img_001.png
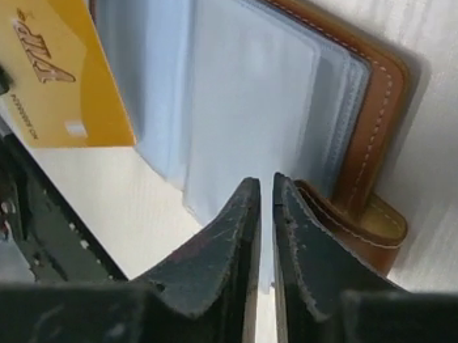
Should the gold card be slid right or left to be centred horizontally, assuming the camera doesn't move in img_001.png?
Right.
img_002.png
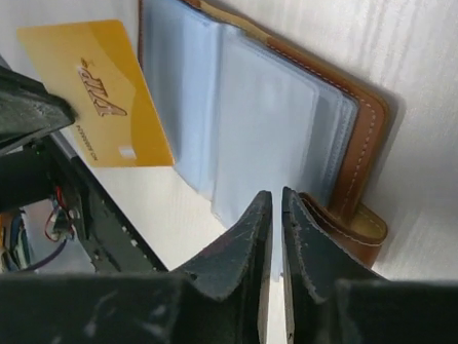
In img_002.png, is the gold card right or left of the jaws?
Left.
